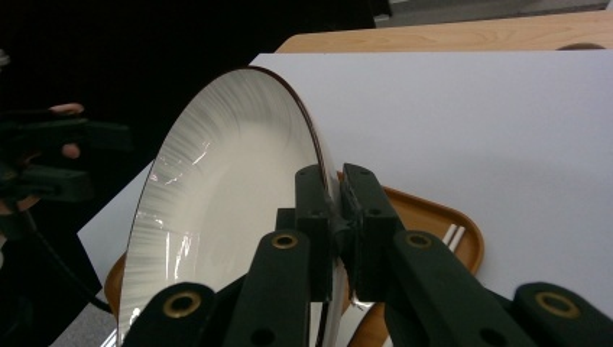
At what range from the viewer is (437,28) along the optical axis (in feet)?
1.59

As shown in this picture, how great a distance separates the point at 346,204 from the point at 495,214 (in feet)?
0.69

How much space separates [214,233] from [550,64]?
363 millimetres

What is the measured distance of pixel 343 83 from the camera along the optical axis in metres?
0.47

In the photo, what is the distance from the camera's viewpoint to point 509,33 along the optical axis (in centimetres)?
40.3

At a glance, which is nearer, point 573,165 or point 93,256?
point 573,165

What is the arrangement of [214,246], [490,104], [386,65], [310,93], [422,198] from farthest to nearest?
[310,93] > [386,65] > [490,104] > [422,198] > [214,246]

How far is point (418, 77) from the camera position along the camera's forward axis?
0.40 m

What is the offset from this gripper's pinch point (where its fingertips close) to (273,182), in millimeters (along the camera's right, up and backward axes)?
(-26, 1, -58)

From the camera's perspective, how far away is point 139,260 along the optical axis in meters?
0.20

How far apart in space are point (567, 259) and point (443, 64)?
0.881 feet

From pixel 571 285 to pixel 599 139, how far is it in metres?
0.13

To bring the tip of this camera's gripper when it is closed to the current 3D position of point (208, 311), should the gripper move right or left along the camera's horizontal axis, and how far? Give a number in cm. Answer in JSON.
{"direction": "left", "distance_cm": 2.5}

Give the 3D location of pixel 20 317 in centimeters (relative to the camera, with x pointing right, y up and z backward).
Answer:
(-39.0, -19.8, -42.9)

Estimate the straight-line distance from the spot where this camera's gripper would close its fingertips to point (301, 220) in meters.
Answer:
0.04

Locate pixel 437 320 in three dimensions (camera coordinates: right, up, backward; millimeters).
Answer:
(21, -23, -49)

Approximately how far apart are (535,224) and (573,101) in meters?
0.13

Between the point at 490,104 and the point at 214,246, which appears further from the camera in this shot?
the point at 490,104

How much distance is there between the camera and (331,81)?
48.4cm

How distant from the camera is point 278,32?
45.93 inches

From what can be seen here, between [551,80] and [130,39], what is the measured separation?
3.260 feet

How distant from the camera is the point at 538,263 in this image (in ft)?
0.70

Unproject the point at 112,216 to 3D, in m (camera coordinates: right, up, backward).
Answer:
(-0.328, -0.073, -0.528)

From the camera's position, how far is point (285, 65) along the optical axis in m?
0.59

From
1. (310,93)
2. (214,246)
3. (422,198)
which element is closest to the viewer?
(214,246)

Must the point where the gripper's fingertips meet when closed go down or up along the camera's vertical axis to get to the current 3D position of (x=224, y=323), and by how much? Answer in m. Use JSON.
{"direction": "down", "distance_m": 0.022}

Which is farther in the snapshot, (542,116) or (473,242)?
(542,116)
